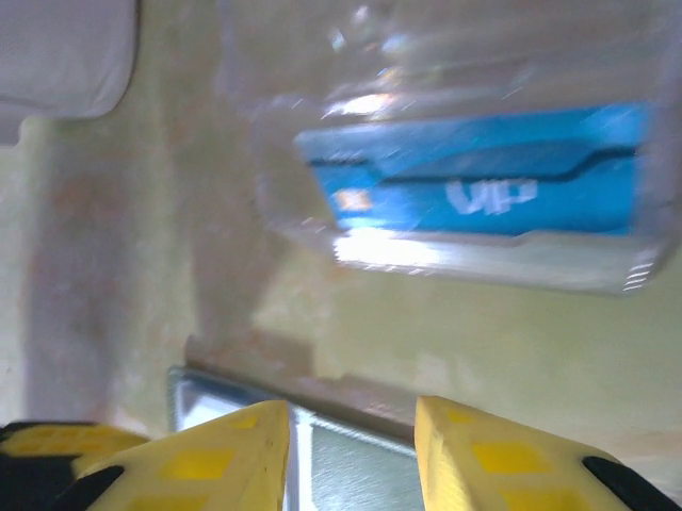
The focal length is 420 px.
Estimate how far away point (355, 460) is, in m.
0.168
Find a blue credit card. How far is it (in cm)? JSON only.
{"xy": [552, 170], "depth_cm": 9.7}
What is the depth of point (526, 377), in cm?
13.7
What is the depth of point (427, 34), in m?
0.144
